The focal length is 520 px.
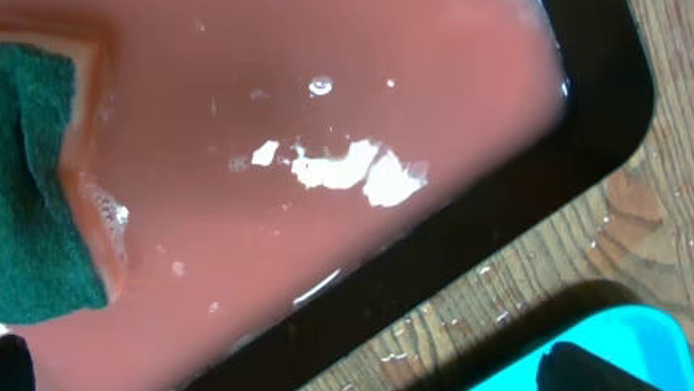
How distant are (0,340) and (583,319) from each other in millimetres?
249

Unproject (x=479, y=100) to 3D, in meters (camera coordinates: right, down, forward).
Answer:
(0.051, -0.038, 0.213)

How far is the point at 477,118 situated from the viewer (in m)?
0.215

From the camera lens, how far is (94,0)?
158 mm

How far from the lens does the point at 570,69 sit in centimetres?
21.6

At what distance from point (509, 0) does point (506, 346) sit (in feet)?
0.535

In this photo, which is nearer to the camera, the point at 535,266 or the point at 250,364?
the point at 250,364

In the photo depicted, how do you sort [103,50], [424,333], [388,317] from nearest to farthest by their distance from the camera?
1. [103,50]
2. [388,317]
3. [424,333]

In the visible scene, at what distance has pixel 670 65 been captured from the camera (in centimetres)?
24.5

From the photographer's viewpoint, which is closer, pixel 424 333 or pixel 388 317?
pixel 388 317

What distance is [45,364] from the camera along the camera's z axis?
0.631 feet

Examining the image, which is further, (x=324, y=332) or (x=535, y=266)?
(x=535, y=266)

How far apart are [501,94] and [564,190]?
4.5 centimetres

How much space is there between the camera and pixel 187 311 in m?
0.204

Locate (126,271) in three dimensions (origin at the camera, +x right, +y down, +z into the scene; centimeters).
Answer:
(-8.4, 2.9, 19.1)

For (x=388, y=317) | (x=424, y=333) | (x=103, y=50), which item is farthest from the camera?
(x=424, y=333)

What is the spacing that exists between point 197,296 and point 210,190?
44 mm

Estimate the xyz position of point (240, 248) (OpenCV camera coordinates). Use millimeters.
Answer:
(-42, 21, 202)

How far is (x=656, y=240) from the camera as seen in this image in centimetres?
27.8

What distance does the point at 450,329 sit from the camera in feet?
0.837

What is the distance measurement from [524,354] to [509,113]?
4.70 inches

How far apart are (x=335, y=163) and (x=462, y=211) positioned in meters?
0.055

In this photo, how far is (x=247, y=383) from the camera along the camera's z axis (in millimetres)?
200
